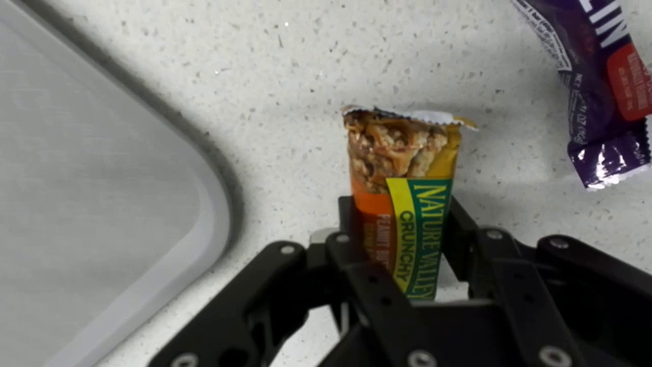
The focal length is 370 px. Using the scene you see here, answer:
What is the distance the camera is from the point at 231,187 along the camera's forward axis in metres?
0.209

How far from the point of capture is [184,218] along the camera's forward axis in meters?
0.216

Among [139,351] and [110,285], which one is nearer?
[110,285]

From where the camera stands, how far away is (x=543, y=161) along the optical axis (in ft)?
0.664

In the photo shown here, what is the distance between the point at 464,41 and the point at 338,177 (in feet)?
0.300

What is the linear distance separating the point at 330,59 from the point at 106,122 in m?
0.116

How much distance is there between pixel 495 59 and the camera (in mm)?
176

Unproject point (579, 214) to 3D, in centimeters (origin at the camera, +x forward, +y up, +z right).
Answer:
(21.9, -2.1, 14.7)

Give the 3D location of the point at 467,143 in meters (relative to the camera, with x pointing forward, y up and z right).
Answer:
(0.197, 0.019, 0.073)

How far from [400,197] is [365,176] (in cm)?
1.5

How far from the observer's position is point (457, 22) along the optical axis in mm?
168

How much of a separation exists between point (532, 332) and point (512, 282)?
1.9cm

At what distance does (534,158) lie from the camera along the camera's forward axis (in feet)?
0.660

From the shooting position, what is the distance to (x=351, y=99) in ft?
0.606

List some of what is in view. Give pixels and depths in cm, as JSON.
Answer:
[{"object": "Nature Valley crunchy bar", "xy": [407, 168], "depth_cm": 13.4}]

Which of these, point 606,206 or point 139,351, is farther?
point 139,351

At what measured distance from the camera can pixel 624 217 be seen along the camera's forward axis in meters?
0.220
